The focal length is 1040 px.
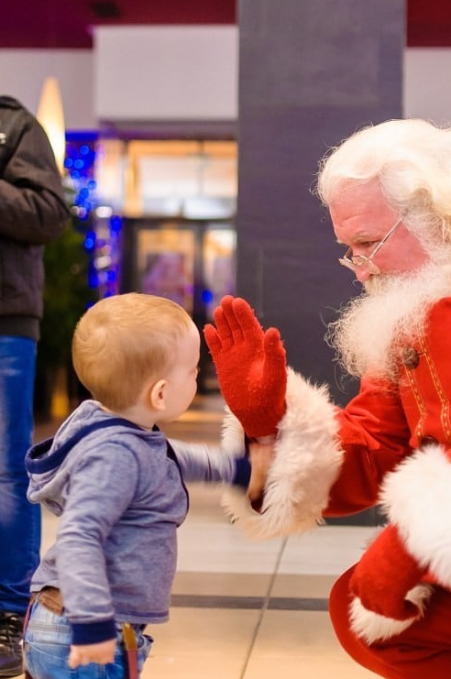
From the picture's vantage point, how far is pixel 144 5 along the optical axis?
992 cm

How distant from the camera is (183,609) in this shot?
3.29 metres

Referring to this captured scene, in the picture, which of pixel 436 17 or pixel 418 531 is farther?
pixel 436 17

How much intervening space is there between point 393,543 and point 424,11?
8.92 meters

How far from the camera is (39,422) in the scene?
10108 mm

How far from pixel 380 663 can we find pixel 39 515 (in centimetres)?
131

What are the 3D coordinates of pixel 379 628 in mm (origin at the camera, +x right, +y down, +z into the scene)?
(260, 488, 1763)

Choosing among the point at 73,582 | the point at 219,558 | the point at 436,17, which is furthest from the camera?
the point at 436,17

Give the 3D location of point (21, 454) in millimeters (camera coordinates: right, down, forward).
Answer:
(-542, 307, 2792)

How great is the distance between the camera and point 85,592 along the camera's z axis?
1511 mm

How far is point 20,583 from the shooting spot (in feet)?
9.07

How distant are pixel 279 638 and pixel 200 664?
32cm

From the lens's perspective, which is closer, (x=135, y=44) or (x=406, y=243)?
(x=406, y=243)

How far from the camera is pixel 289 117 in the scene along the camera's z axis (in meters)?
4.67

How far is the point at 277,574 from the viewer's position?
12.4ft

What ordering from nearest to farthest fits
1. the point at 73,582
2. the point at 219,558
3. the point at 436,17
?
the point at 73,582
the point at 219,558
the point at 436,17

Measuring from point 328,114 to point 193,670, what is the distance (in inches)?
108

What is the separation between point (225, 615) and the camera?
128 inches

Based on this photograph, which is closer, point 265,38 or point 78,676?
point 78,676

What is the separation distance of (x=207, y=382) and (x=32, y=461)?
38.9 ft

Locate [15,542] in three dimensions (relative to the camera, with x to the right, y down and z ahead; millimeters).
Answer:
(-553, 535, 2765)

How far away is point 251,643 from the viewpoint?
2.95 metres

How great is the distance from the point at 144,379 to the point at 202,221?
12.0m
